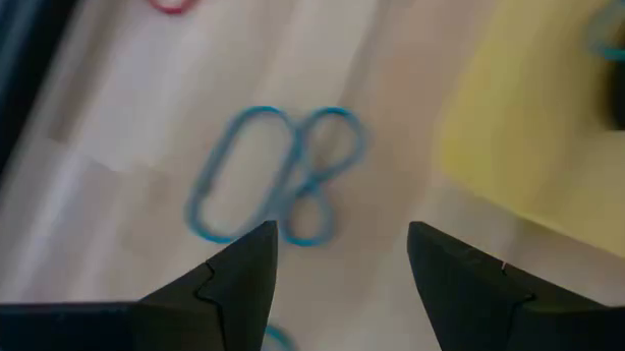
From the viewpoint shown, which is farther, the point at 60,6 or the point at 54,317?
the point at 60,6

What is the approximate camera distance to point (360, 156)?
15.2 centimetres

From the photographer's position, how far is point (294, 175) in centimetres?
15.5

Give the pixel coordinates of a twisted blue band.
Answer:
[276, 175]

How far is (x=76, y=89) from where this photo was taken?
16.2cm

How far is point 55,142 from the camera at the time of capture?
16.4cm

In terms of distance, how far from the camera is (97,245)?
6.44 inches

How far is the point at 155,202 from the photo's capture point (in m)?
0.160

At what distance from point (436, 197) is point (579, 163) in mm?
64

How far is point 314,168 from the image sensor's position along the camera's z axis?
6.05 inches

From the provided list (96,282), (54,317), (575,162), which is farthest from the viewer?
(96,282)

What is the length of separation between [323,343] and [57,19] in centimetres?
19.7

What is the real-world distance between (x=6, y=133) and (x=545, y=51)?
252 millimetres

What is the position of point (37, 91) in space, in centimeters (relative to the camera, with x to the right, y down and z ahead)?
(-13.3, -4.1, 15.9)

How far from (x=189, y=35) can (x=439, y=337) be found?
0.523 feet

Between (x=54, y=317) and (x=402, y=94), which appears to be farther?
(x=402, y=94)

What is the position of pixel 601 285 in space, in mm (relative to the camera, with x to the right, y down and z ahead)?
(129, 49, 145)

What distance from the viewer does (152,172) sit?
16.0 centimetres
